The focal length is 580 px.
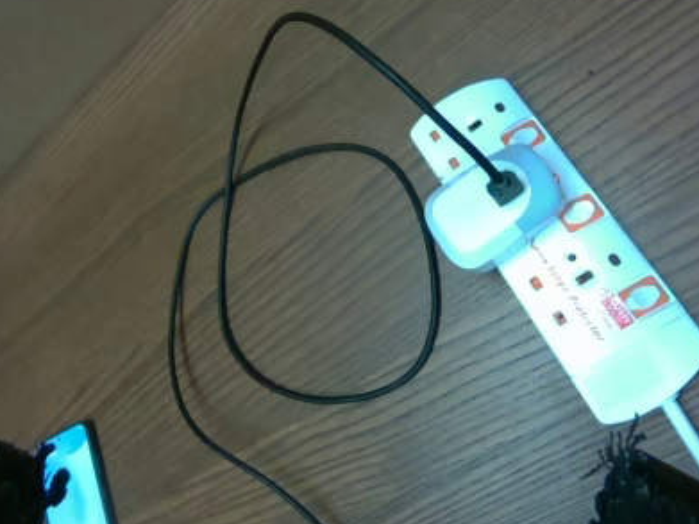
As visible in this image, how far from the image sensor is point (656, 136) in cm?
33.0

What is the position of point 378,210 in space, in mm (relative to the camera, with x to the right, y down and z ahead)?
(19, -36, 402)

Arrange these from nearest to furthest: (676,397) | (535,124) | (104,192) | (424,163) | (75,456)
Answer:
(676,397)
(535,124)
(424,163)
(75,456)
(104,192)

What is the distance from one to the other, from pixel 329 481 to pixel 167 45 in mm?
397

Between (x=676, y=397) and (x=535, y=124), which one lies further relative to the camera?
(x=535, y=124)

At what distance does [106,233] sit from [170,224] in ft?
0.258

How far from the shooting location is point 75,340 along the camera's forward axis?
522mm

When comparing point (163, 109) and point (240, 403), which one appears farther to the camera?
point (163, 109)

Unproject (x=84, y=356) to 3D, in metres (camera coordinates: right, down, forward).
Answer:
(-0.240, 0.086, 0.515)

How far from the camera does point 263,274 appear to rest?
43.8 cm

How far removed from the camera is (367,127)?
0.414 metres

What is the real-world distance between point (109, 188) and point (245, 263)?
0.577 ft

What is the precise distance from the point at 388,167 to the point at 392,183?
0.039 ft

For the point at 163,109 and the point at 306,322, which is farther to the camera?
the point at 163,109

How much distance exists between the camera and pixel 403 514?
36.7cm

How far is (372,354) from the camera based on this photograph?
0.390 m

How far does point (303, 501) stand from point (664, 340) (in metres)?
0.251

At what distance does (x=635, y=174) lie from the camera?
0.332 m

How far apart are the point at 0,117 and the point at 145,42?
160mm

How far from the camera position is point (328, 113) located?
1.412 ft

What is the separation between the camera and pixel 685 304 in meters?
0.313

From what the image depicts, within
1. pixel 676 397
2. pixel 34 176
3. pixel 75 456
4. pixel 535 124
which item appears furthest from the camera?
pixel 34 176

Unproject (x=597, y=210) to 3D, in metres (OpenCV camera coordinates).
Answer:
(0.134, -0.028, 0.318)
